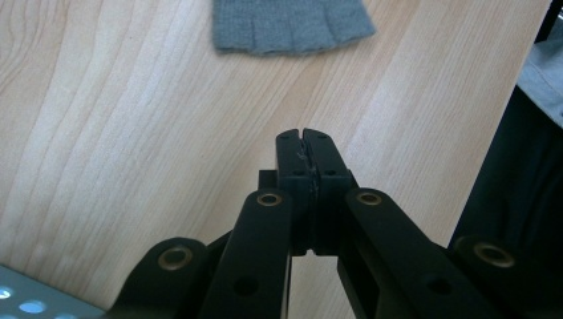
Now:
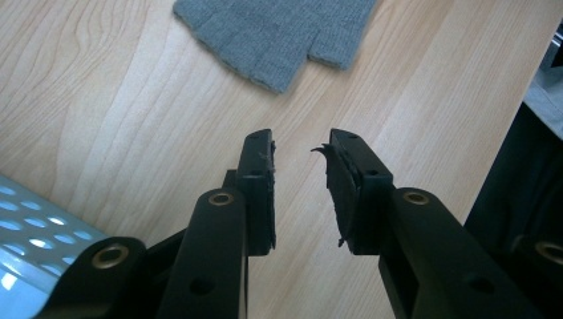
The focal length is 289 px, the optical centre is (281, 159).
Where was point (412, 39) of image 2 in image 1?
[386, 22]
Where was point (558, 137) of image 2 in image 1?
[556, 123]
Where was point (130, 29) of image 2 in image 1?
[50, 35]
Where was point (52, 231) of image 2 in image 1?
out of view
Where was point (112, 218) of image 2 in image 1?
[48, 260]
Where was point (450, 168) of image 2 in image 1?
[437, 168]
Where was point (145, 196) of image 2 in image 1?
[85, 230]
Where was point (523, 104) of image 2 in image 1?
[517, 88]
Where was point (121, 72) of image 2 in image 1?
[43, 87]
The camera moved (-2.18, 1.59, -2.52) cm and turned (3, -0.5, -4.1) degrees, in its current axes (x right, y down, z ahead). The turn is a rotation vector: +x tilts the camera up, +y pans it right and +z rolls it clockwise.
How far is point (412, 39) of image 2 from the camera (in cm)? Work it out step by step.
Match in image 1: (386, 22)
Lens distortion: small
Without the rotation = (386, 22) rotated by (-3, 0.5, 4.1) degrees = (395, 47)
Shift in x = 395 - 412 = -17 px
Pixels from centre = 395 - 281 = 114 px
Depth = (focal length * move right - pixels from centre * move ahead) / shift = (289 * (-2.18) - 114 * (-2.52)) / (-17) = (-630.02 - (-287.28)) / (-17) = -342.74 / (-17) = 20.2 cm
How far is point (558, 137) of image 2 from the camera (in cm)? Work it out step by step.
Match in image 1: (556, 123)
Lens distortion: small
Without the rotation = (556, 123) rotated by (-3, 0.5, 4.1) degrees = (561, 158)
Shift in y = 158 - 137 = 21 px
Pixels from centre = 158 - 159 = -1 px
Depth = (focal length * move down - pixels from centre * move ahead) / shift = (289 * 1.59 - (-1) * (-2.52)) / 21 = (459.51 - 2.52) / 21 = 456.99 / 21 = 21.8 cm
